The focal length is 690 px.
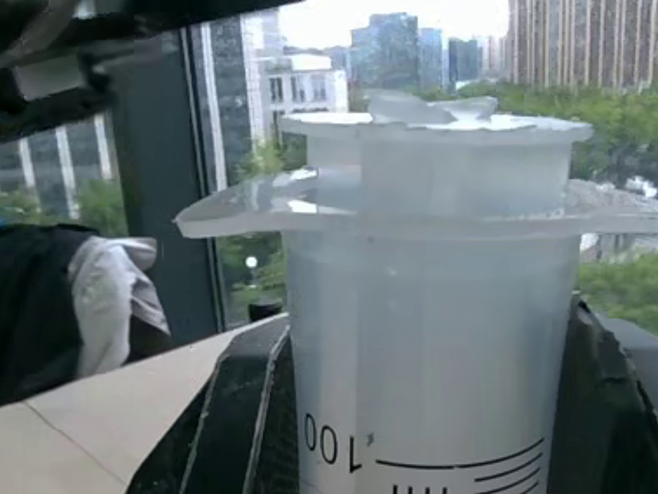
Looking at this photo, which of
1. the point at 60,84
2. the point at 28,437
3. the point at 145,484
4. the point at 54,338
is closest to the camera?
the point at 145,484

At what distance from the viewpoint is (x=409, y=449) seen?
0.077 meters

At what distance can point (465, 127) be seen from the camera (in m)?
0.074

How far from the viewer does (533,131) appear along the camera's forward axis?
0.076 metres

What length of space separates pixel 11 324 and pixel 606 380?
89.4 centimetres

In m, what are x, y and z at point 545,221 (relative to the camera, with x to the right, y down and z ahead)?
(0.024, -0.003, 0.075)

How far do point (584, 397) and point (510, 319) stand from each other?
1.2 cm

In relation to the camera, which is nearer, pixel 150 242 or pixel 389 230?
pixel 389 230

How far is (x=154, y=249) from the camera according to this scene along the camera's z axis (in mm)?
912

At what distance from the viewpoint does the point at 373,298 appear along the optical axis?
7.7 cm

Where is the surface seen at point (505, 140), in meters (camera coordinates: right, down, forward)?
(0.019, -0.011, 0.074)

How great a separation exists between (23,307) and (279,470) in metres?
0.867

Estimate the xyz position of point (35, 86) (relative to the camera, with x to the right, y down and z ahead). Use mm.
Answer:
(-64, -35, 153)

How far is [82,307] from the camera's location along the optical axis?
844 millimetres

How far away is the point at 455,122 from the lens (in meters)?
0.077

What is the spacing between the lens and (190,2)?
6.38 inches

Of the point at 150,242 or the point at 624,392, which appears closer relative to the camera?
the point at 624,392

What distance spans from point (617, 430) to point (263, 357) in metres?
0.040

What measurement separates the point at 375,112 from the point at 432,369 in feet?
0.098

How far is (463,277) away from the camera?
2.95 inches

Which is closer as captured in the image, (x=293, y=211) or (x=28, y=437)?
(x=293, y=211)

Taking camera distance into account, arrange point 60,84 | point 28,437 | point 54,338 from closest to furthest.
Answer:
point 60,84 < point 28,437 < point 54,338

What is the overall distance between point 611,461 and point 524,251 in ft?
0.079
